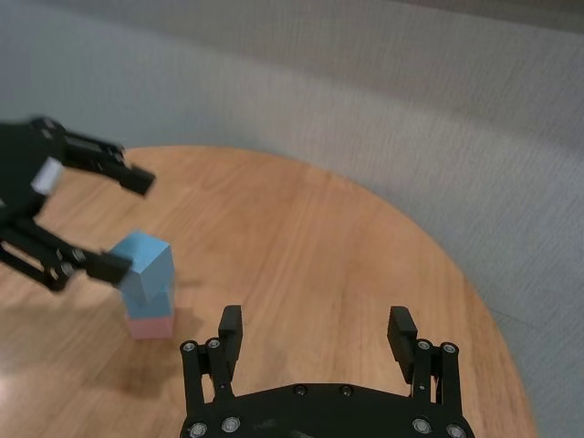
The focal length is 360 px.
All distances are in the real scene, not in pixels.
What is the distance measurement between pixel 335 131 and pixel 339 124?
0.012 meters

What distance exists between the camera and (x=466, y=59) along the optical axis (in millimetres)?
339

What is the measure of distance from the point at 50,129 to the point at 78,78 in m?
0.551

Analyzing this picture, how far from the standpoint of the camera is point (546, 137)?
0.339 metres

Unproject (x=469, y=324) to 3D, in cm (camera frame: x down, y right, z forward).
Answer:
(9.1, 15.5, 31.3)

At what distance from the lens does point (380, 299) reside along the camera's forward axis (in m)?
0.328

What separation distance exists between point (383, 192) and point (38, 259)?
381 millimetres

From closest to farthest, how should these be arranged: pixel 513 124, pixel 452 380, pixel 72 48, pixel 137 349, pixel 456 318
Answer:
pixel 452 380 < pixel 137 349 < pixel 456 318 < pixel 513 124 < pixel 72 48

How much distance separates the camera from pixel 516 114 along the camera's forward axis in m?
0.342

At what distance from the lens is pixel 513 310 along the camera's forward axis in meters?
0.456

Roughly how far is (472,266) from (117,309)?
15.94 inches

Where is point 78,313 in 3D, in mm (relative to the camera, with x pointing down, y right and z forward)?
(76, -176, 295)

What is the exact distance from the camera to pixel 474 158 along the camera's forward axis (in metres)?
0.384

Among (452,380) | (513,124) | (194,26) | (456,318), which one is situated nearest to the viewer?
(452,380)

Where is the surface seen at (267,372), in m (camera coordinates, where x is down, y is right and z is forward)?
(0.113, -0.018, 0.268)

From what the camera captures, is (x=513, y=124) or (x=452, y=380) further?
(x=513, y=124)

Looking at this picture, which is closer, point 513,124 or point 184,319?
point 184,319

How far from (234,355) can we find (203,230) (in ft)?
0.825

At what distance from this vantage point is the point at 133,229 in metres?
0.375

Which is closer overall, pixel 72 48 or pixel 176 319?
pixel 176 319

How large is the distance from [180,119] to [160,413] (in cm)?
45.7

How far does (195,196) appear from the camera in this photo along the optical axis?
427mm

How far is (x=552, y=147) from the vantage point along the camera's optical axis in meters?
0.341
